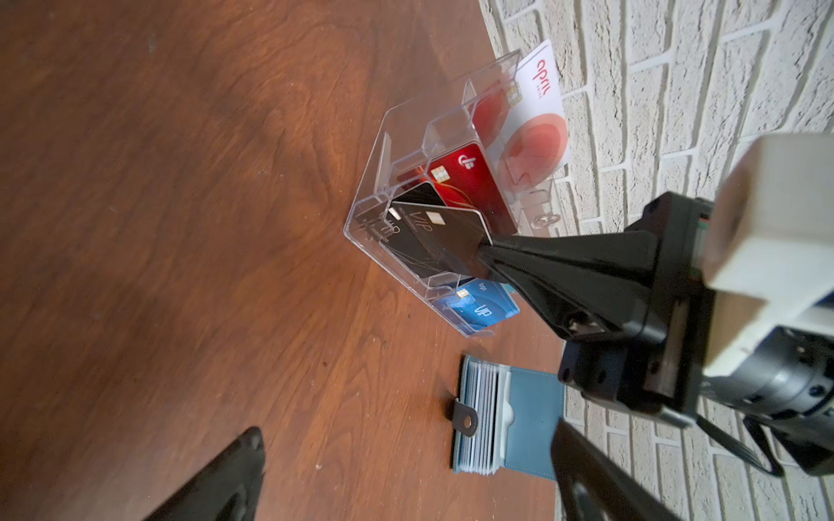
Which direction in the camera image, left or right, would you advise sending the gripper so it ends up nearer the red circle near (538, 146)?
right
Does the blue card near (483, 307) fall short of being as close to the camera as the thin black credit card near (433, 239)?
yes
